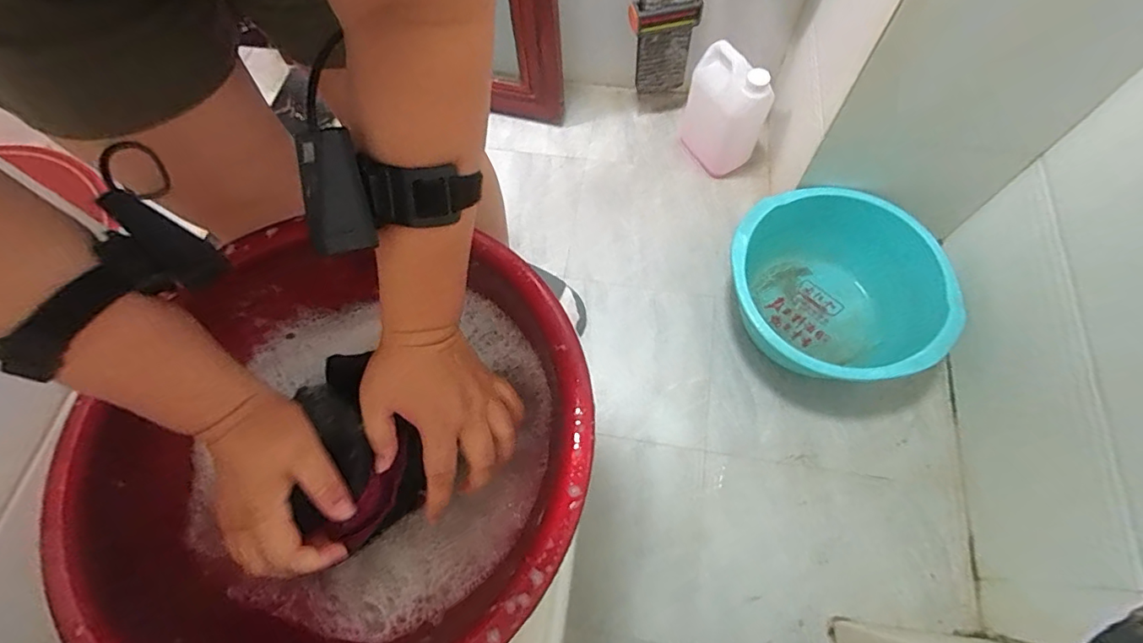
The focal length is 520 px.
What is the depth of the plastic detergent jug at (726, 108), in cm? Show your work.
Opposite edges: (745, 58), (701, 167)
Actual span ≈ 23.6 cm
Span in pixels = √((745 - 701)² + (167 - 58)²) = 118 px
Depth = focal length · actual span / span in pixels = 520 · 23.6 / 118 = 104.0 cm
